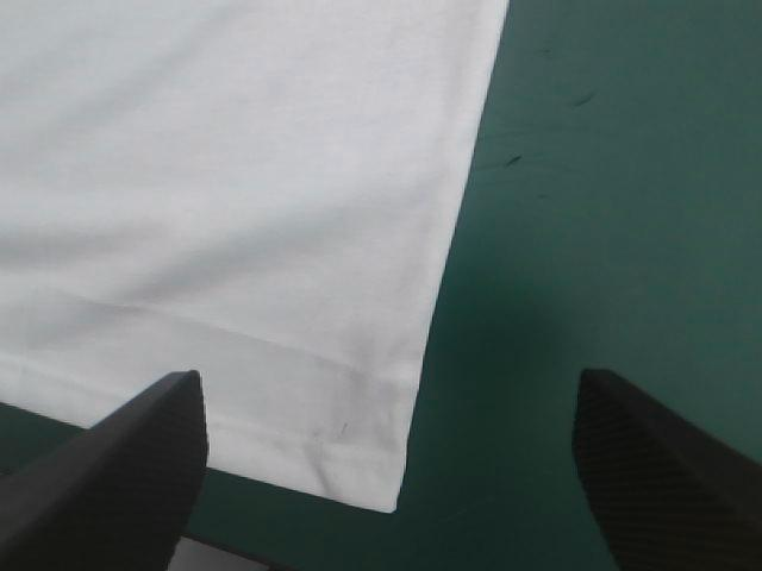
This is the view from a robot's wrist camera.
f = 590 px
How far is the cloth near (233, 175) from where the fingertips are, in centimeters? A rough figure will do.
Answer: 15 cm in a straight line.
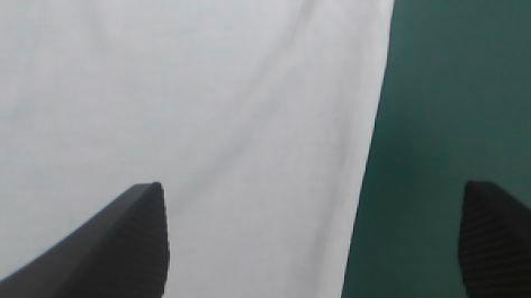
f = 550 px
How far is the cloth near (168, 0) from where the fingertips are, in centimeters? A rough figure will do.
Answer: 15 cm in a straight line.
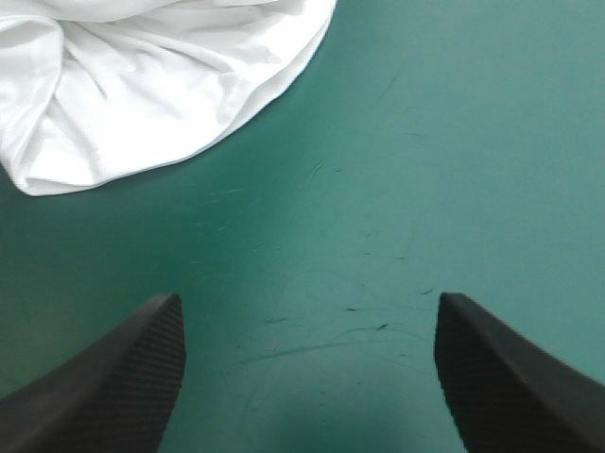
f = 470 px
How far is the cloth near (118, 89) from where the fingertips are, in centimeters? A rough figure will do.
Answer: 27 cm in a straight line.
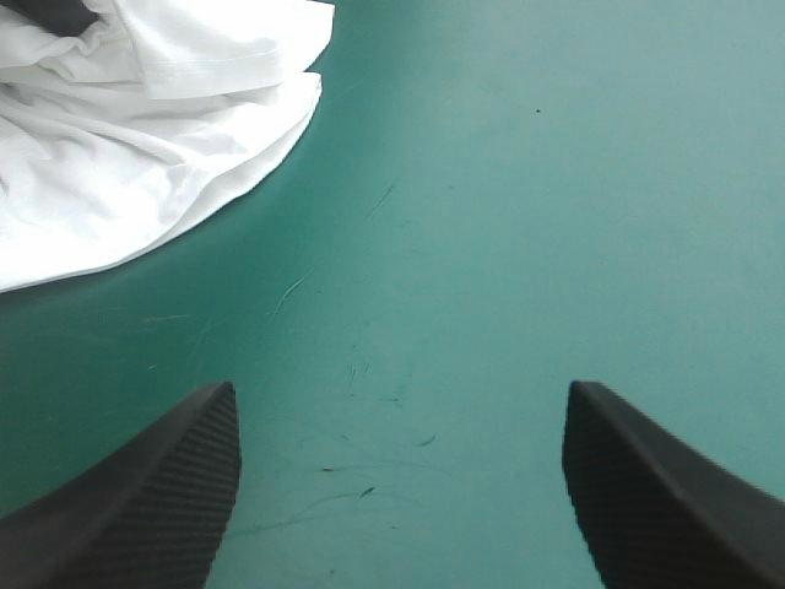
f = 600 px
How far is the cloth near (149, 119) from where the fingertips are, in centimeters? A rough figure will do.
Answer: 29 cm in a straight line.
